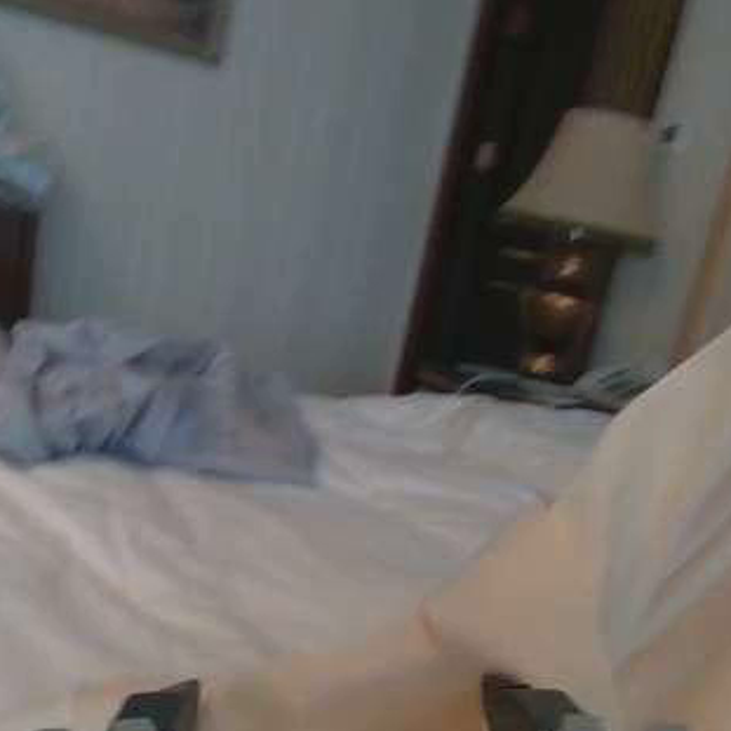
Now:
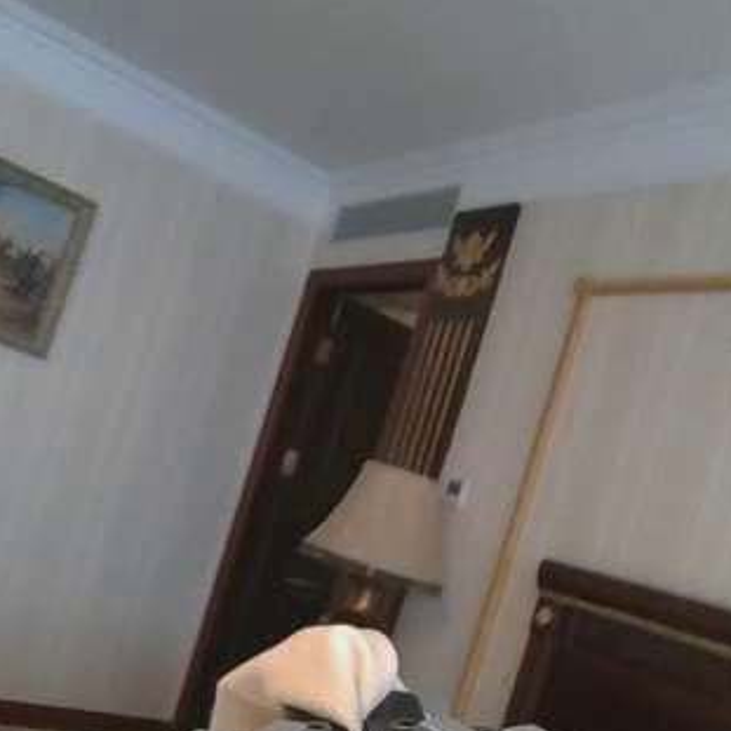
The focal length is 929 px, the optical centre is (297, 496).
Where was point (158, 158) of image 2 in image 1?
out of view
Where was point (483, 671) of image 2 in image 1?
[704, 326]
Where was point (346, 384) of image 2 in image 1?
[544, 55]
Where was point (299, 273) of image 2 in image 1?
out of view
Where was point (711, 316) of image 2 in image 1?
out of view
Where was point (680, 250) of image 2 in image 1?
out of view
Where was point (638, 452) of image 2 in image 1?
out of view
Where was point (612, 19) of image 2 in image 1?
out of view
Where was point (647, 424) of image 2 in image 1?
out of view
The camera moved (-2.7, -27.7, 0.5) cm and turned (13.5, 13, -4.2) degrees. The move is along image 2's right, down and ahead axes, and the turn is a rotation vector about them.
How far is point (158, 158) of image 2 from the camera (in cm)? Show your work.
In image 1: out of view, so can't triangulate
Depth ≈ 346.3 cm
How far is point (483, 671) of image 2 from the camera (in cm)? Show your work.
In image 1: (704, 326)
Lens distortion: small
Corrected for the turn = (704, 326) rotated by (-13.5, -13, 4.2) degrees = (471, 572)
Shift in y = 572 - 671 = -99 px
Pixels from centre = 572 - 496 = 76 px
Depth = (focal length × move down - pixels from centre × move ahead) / shift = (929 × (-27.7) - 76 × 0.5) / (-99) = (-25733.3 - 38) / (-99) = -25771.3 / (-99) = 260.3 cm
